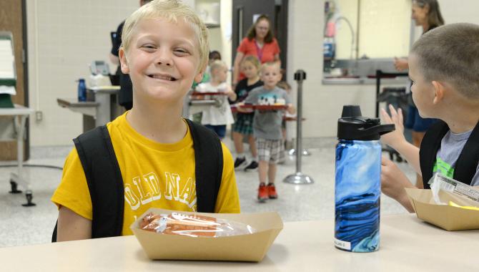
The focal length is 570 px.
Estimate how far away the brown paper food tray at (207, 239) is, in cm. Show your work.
Edge pixels: (131, 227), (281, 231)
Actual size ≈ 22.0 cm
Apparent size = √((281 - 131)² + (231 - 227)²) = 150 px
Distance from the camera = focal length × actual size / apparent size = 570 × 22.0 / 150 = 83.6 cm
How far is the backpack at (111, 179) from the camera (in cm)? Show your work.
Edge pixels: (80, 161), (223, 161)
Actual size ≈ 31.1 cm
Apparent size = 223 - 80 = 143 px
Distance from the camera = focal length × actual size / apparent size = 570 × 31.1 / 143 = 124.0 cm
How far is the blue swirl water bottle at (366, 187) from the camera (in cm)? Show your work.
Edge pixels: (359, 106), (341, 249)
Actual size ≈ 22.6 cm
Apparent size = √((359 - 341)² + (249 - 106)²) = 144 px
Distance from the camera = focal length × actual size / apparent size = 570 × 22.6 / 144 = 89.5 cm
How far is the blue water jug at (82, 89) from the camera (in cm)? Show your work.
Edge pixels: (82, 78), (82, 101)
Actual size ≈ 20.1 cm
Apparent size = 101 - 78 = 23 px
Distance from the camera = focal length × actual size / apparent size = 570 × 20.1 / 23 = 498.1 cm
